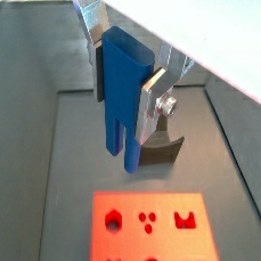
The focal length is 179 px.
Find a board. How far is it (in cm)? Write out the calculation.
Location: (152, 242)
Opposite edges: (90, 241), (213, 241)
Span in pixels = 213 - 90 = 123 px
Actual span: about 23.2 cm
Depth = focal length * actual span / span in pixels = 179 * 23.2 / 123 = 33.8 cm
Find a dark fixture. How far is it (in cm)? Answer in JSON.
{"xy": [163, 151], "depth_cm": 43.5}
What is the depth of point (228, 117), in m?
0.53
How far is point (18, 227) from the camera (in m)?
0.34
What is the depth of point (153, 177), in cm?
45.1
